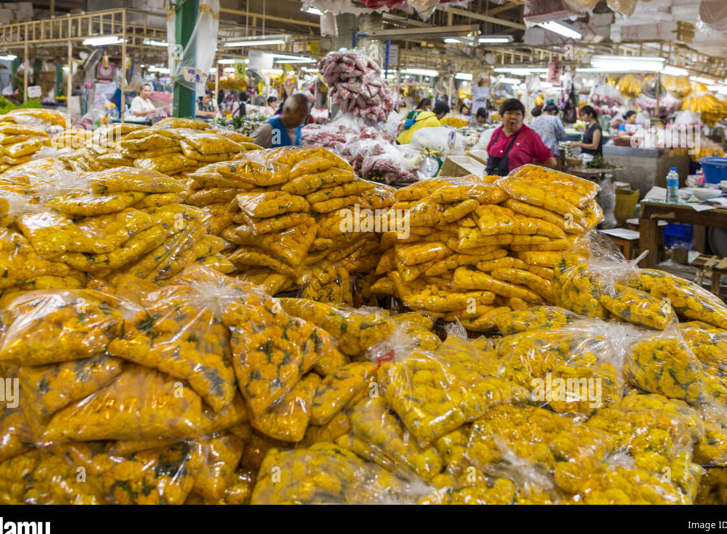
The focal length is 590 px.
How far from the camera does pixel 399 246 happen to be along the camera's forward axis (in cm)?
237

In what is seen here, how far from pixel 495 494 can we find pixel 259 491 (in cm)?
51

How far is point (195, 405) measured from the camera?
131 cm

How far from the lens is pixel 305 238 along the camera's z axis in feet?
7.36

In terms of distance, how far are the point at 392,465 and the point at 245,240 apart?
120cm

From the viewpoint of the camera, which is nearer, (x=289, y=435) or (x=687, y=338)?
(x=289, y=435)

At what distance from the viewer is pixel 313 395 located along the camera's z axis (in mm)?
1480

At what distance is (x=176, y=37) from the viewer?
554 centimetres

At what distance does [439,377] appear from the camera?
1.49 metres

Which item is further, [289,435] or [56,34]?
[56,34]

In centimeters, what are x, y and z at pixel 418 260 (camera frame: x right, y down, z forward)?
(21, -3, 227)

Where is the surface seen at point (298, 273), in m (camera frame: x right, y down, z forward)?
(-0.25, 0.03, 2.27)

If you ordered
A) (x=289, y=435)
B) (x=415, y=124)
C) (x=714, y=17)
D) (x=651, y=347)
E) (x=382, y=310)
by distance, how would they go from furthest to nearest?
(x=415, y=124) → (x=714, y=17) → (x=382, y=310) → (x=651, y=347) → (x=289, y=435)

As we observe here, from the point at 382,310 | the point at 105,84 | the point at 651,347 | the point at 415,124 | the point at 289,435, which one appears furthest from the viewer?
the point at 105,84

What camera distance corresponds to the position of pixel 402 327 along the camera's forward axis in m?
1.85

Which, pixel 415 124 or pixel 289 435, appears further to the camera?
pixel 415 124

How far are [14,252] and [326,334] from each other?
850mm

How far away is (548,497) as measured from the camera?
1274mm

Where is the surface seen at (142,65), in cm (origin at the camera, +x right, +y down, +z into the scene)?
(-573, -523, 1518)

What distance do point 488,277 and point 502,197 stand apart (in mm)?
327

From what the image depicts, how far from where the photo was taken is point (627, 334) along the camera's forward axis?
1793 mm

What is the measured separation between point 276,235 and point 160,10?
13.9 meters

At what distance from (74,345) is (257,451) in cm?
49
